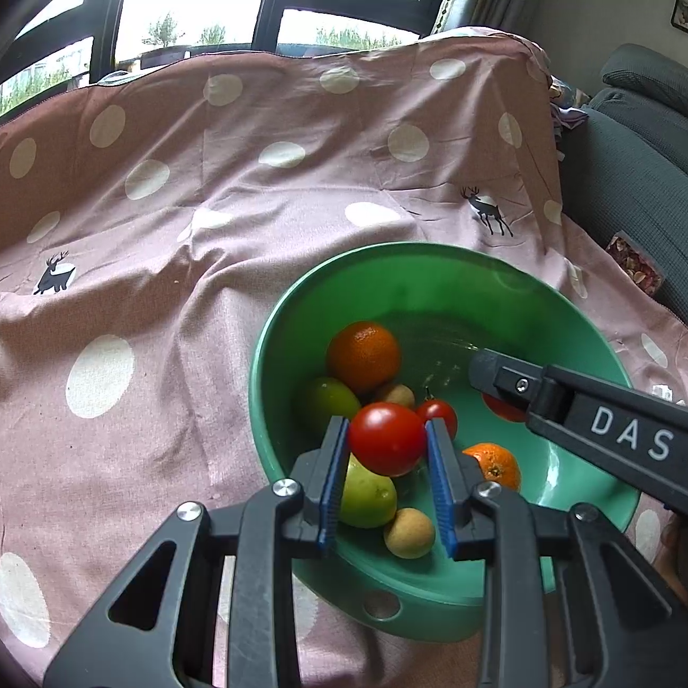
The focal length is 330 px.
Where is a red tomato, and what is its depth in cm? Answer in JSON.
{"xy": [388, 438], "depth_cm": 10.9}
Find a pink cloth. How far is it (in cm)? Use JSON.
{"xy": [179, 223], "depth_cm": 29.2}
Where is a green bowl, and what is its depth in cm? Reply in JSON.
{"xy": [306, 339], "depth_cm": 17.2}
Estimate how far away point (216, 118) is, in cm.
34.8
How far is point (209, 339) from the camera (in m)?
0.18
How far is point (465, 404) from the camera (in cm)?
22.3
